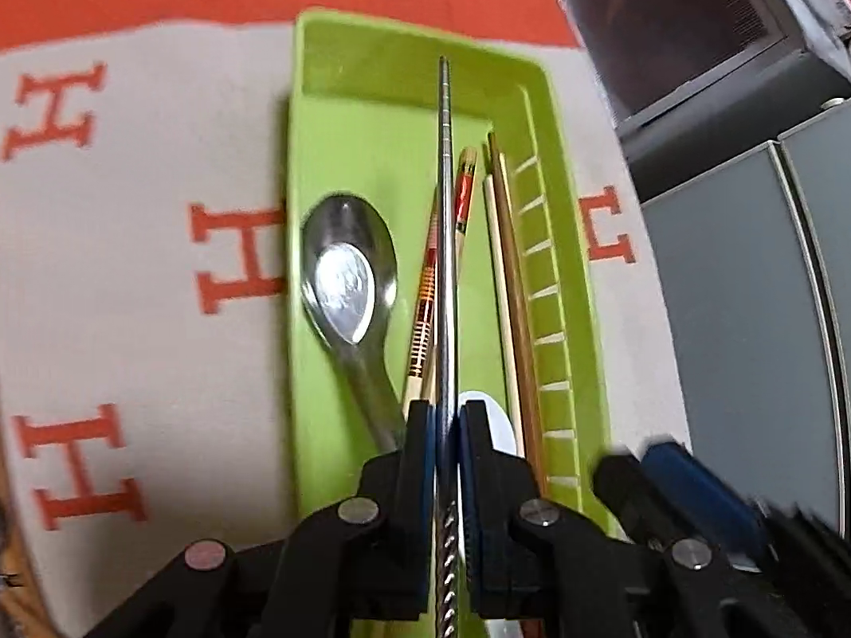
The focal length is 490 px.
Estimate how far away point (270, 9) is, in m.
0.212
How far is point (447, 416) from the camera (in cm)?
11.8
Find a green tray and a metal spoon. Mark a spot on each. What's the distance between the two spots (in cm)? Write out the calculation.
Green tray: at (362, 107), depth ≈ 21.7 cm
Metal spoon: at (349, 255), depth ≈ 18.8 cm
Gap across the image ≈ 7.3 cm
Depth gap = 21.7 - 18.8 = 2.9 cm
Straight-line distance = √(gap across the image² + depth gap²) = √(7.3² + 2.9²) = 7.9 cm
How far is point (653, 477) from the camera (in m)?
0.133
